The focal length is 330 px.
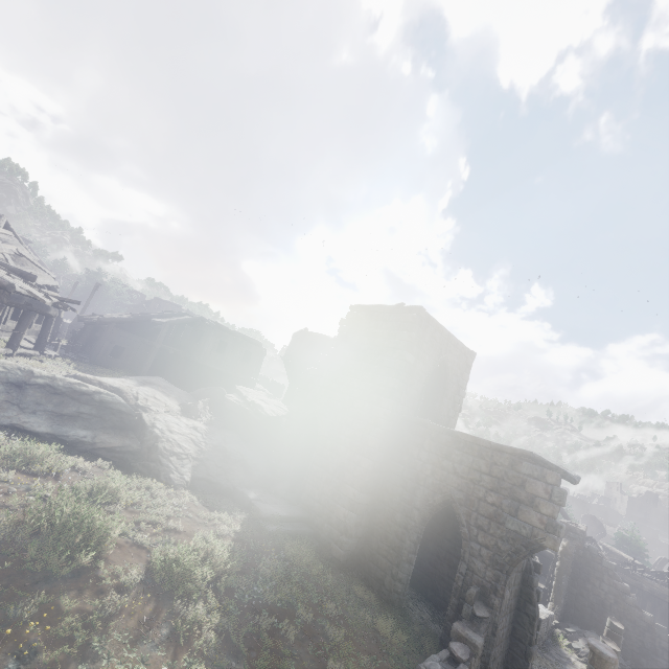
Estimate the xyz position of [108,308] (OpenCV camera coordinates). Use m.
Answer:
(-41.21, -4.66, 60.91)

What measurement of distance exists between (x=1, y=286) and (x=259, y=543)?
13798 mm

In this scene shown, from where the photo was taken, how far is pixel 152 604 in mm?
6629

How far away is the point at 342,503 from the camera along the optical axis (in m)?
13.1

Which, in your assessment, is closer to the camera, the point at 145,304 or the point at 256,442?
the point at 256,442

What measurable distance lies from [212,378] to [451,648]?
70.2ft

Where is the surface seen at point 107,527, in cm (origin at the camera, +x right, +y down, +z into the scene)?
(-509, 432, 749)

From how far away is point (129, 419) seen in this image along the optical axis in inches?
522

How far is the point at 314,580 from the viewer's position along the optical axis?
10.2 meters

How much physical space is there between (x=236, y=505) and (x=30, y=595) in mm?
8024

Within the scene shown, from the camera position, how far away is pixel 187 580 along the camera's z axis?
7.36 metres

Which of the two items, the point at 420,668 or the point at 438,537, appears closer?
the point at 420,668

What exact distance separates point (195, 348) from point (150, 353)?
3.00 m

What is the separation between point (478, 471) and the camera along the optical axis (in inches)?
447

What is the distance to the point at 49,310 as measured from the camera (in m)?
16.4

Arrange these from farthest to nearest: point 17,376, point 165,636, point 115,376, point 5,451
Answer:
1. point 115,376
2. point 17,376
3. point 5,451
4. point 165,636

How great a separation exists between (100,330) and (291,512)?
20.3 m

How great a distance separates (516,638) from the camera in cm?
1148

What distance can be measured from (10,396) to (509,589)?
17969 mm

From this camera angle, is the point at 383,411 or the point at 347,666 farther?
the point at 383,411

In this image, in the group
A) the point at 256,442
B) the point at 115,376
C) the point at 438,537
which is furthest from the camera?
the point at 115,376

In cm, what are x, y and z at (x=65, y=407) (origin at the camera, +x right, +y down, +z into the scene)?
(-994, 268, 1235)

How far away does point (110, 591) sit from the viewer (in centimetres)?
647
